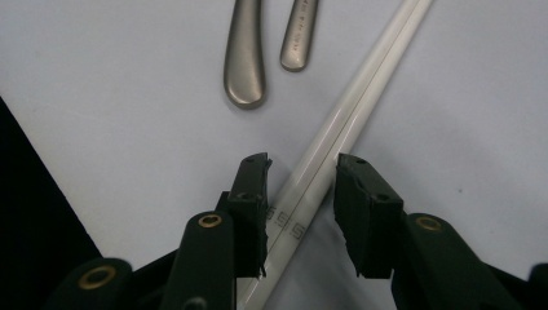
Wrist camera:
Q1. What distance separates the knife at x=243, y=58 from the camera? [centimeters]
A1. 12.3 centimeters

Q2. Is the white chopsticks at x=335, y=122 at less than 5.8 centimeters from the camera?
A2. no

Q3. More than 5.9 centimeters between the camera and the point at x=493, y=211?
A3. yes

Q4. What's the range from the camera to the point at x=119, y=26? [centimeters]
A4. 13.6 centimeters

Q5. What depth would a depth sensor at the camera report for the point at x=76, y=177? [centimeters]
A5. 11.4 centimeters

Q6. What's the distance from my viewpoint to the point at x=32, y=123? [centimeters]
A6. 12.2 centimeters

Q7. The point at x=481, y=225 is how far from the camera? [centimeters]
A7. 10.6 centimeters

Q8. How far back from the lens is the point at x=469, y=238? [centimeters]
A8. 10.4 centimeters

